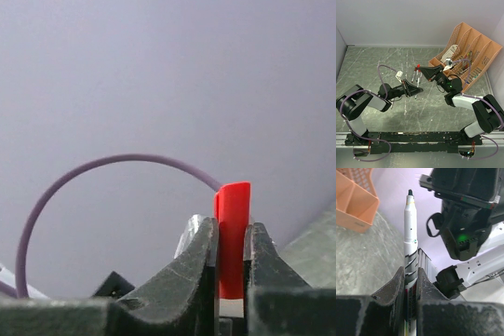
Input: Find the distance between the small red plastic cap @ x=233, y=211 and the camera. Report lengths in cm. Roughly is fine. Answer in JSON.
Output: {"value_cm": 14}
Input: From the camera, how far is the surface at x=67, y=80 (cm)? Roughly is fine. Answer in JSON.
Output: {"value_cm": 73}
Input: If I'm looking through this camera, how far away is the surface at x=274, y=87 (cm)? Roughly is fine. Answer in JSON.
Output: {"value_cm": 76}
